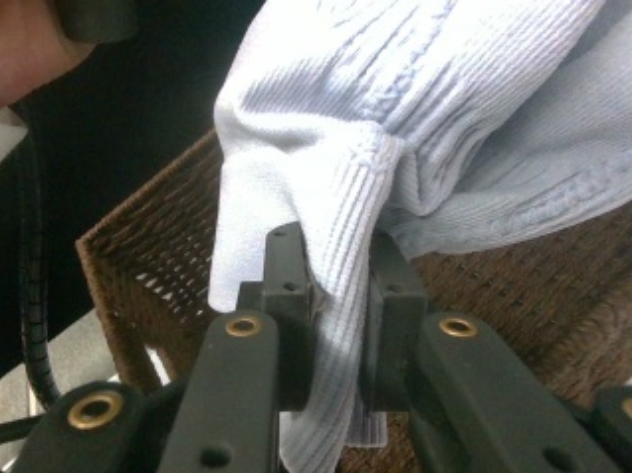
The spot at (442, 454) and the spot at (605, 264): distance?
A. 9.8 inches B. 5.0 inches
A
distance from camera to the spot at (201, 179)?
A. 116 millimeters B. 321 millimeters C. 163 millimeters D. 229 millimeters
B
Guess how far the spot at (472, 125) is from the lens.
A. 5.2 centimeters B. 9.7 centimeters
B
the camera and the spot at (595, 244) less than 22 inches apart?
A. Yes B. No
A
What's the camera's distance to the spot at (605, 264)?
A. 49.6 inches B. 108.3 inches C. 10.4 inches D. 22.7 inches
C
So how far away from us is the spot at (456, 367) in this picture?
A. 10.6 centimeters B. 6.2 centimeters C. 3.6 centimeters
B
